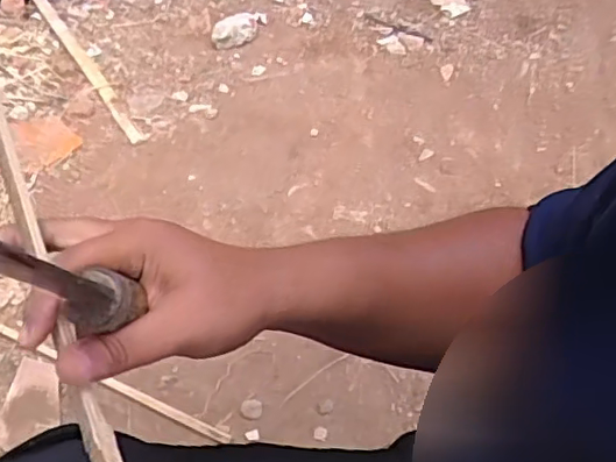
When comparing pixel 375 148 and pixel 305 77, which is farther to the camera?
pixel 305 77

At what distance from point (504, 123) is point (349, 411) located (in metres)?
0.686

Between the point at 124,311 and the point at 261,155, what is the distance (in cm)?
100.5

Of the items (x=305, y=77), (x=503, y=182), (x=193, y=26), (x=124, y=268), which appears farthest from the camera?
(x=193, y=26)

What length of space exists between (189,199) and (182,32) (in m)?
0.459

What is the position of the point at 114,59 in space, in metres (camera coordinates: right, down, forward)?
(-0.419, -0.371, 1.472)

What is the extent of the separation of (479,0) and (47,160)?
1052 mm

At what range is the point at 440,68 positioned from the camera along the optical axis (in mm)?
1444

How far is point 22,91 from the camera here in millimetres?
1428

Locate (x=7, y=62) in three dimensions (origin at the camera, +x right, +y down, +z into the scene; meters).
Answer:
(-0.654, -0.367, 1.465)

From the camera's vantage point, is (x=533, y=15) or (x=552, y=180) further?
(x=533, y=15)

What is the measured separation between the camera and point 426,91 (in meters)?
1.408

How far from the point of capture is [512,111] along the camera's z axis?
4.466 feet

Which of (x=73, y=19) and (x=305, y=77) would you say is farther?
(x=73, y=19)

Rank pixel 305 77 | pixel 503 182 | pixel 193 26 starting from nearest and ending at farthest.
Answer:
pixel 503 182 → pixel 305 77 → pixel 193 26

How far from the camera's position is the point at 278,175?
1345mm

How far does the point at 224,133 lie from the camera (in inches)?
52.86

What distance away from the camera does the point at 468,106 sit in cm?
137.0

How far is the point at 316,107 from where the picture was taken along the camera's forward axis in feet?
4.507

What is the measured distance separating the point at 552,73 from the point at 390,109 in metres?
0.357

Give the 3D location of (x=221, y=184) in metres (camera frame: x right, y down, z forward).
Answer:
(-0.168, -0.091, 1.339)

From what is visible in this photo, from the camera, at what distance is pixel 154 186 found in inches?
52.19

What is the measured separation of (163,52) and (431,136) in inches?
25.54
